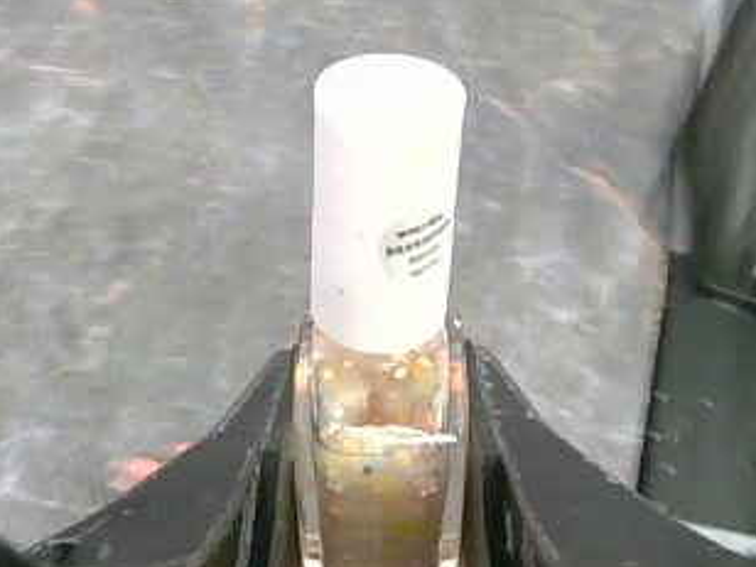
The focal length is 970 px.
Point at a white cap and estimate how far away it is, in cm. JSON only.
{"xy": [391, 109], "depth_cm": 9.6}
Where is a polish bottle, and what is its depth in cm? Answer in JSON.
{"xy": [379, 357], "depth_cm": 11.1}
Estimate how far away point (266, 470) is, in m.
0.100
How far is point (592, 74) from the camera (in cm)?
60.7
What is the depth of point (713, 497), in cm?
42.1
